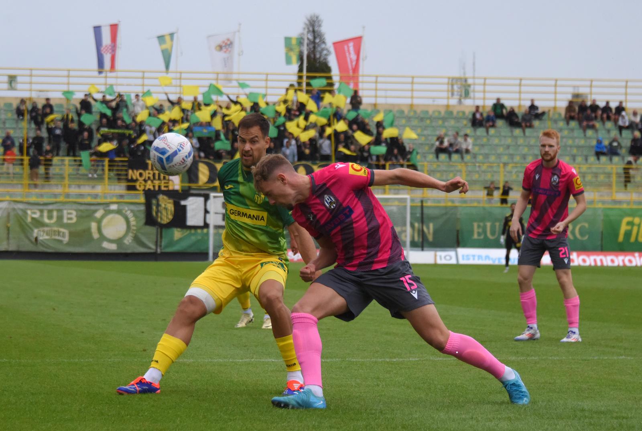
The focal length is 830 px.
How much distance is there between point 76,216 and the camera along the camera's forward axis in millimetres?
28094

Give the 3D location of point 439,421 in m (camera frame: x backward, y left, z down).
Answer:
(-4.93, -0.70, 1.22)

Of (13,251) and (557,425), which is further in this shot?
(13,251)

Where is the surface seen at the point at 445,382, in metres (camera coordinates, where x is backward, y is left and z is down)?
(-6.40, -0.96, 1.29)

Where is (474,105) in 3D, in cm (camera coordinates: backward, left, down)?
(-4022, -744, -534)

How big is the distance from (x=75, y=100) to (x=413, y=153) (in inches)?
634

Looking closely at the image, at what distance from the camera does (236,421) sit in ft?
15.8

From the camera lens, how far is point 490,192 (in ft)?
103

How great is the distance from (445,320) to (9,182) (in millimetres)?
23298

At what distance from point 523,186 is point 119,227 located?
67.9 ft

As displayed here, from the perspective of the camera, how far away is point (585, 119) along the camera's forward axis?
37406mm

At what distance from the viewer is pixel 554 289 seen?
1738cm

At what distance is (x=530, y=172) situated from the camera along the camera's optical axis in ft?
31.2

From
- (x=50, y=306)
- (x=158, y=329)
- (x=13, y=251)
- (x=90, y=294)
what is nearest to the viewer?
(x=158, y=329)

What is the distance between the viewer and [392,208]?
29.6 meters

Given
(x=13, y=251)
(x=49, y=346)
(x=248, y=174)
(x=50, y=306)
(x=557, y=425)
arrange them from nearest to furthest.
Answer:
(x=557, y=425) < (x=248, y=174) < (x=49, y=346) < (x=50, y=306) < (x=13, y=251)

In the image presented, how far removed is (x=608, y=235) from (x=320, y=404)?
88.9ft

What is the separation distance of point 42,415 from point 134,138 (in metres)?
27.6

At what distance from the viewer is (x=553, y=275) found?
2245 centimetres

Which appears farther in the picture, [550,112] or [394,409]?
[550,112]

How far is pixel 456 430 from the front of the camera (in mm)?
4688

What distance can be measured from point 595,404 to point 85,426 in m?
3.27

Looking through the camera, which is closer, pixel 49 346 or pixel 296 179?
pixel 296 179
